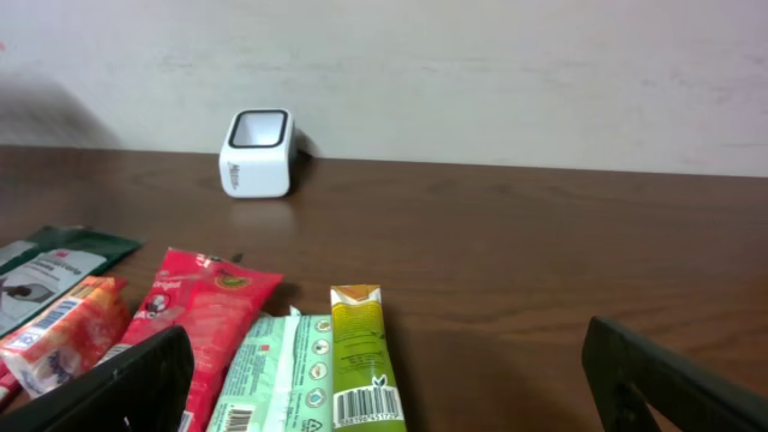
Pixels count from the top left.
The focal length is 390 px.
### what is distance of the green packet @ (276, 391) to the camera
I need it in centimetres. A rough figure will do. Leave out the unit.
25

### Relative to the gripper, how far over to the left or right is the green packet @ (276, 391), in centimetres? A rough figure will do. Leave out the unit. Count left as positive.
7

### In its own camera frame, must the tool tip rise or drop to point straight at the barcode @ (366, 403)?
down

### Tell me whether the hand should shift up or down, as the wrist camera sees it, to point at the green packet @ (276, 391).
down

### How far must the jaws travel forward to reach the level of the barcode @ (366, 403), in centimetres? A rough figure will do. Leave out the unit.
7

